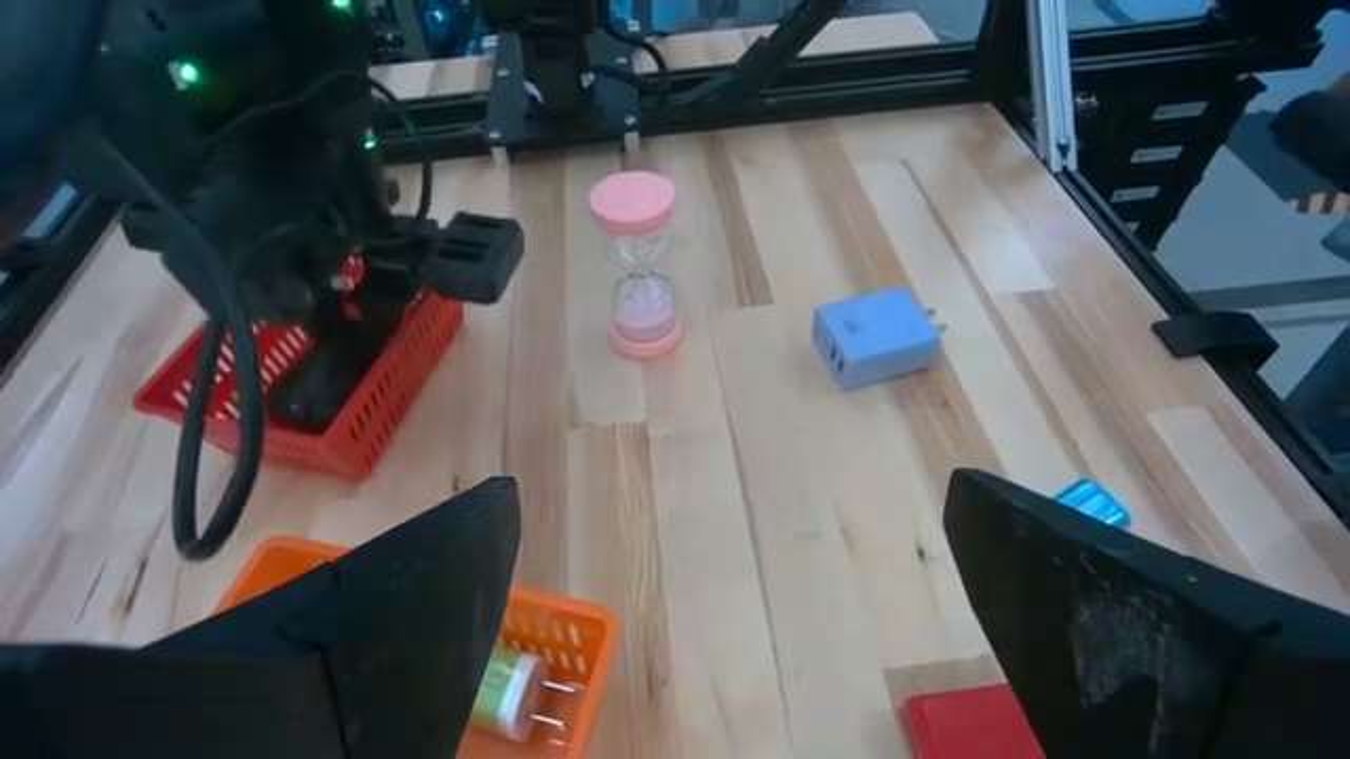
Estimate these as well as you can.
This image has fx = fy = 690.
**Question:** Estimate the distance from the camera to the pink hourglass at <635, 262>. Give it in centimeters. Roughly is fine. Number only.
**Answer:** 37

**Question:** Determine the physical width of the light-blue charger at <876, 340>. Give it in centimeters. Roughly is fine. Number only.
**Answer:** 7

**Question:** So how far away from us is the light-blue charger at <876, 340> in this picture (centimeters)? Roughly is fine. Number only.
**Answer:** 37

